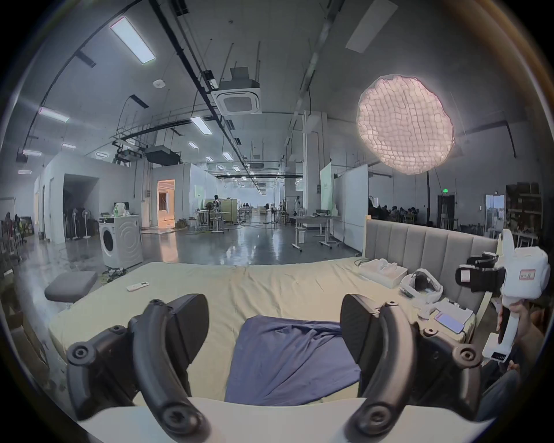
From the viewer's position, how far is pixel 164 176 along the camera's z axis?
6.217 meters

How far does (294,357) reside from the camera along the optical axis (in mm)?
384

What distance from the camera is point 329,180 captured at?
13.853 ft

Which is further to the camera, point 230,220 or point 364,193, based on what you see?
point 230,220

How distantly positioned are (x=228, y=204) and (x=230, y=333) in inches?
268.53

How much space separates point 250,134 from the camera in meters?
7.551

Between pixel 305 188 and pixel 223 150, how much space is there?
14.381 ft

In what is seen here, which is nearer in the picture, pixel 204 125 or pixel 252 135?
pixel 204 125

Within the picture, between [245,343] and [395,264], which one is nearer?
[245,343]

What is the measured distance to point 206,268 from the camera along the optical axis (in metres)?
1.140

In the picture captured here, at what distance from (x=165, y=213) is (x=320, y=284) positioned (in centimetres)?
785.7

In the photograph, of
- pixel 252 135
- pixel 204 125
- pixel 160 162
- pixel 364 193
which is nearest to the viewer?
pixel 364 193

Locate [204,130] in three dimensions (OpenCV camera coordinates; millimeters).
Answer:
(-2275, -2847, 4267)

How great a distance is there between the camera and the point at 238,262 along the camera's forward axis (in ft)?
9.186

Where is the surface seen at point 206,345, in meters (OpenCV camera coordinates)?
(-0.236, 0.411, 0.414)

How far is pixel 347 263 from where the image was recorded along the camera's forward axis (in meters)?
1.227

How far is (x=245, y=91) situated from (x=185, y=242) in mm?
4016

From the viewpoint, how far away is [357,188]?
3125 mm

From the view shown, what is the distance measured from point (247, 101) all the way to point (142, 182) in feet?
19.534

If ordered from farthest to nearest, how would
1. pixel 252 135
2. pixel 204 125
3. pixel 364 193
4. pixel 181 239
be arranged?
pixel 252 135, pixel 181 239, pixel 204 125, pixel 364 193

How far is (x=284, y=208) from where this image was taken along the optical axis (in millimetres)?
7250

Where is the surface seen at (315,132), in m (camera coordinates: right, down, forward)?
(1.582, -3.736, 6.036)

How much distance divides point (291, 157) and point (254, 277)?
7.379m
